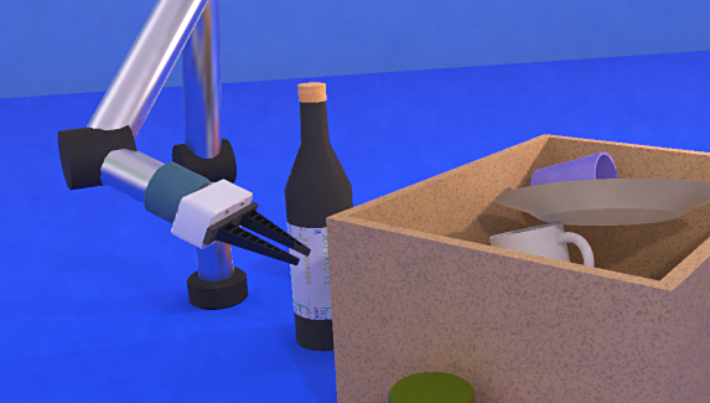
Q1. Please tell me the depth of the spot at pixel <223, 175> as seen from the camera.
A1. Roughly 1.042m.

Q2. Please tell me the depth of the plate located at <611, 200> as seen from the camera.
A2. Roughly 0.723m.

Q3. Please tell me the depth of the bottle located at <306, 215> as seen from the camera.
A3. Roughly 0.897m.

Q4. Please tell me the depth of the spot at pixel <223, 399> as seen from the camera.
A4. Roughly 0.847m.

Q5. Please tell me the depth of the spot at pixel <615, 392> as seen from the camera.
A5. Roughly 0.555m.

